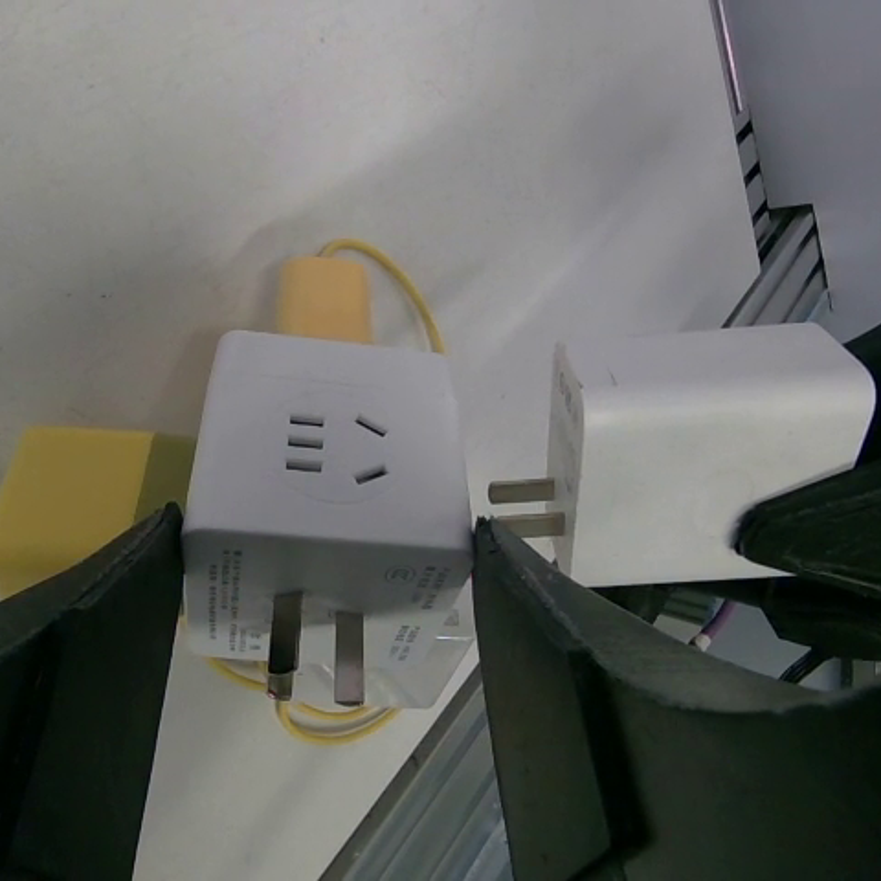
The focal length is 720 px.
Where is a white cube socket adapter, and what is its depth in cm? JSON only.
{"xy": [329, 498], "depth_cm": 14.5}
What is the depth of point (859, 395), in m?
0.137
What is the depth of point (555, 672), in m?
0.087
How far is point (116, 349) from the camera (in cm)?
20.3
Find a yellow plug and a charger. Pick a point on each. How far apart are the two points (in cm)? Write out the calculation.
Yellow plug: pixel (72, 501), depth ≈ 16.6 cm
Charger: pixel (694, 450), depth ≈ 14.3 cm
Difference in the image plane ≈ 13.4 cm
Depth difference = 16.6 - 14.3 = 2.3 cm
Distance = √(difference in the image plane² + depth difference²) = √(13.4² + 2.3²) = 13.6 cm
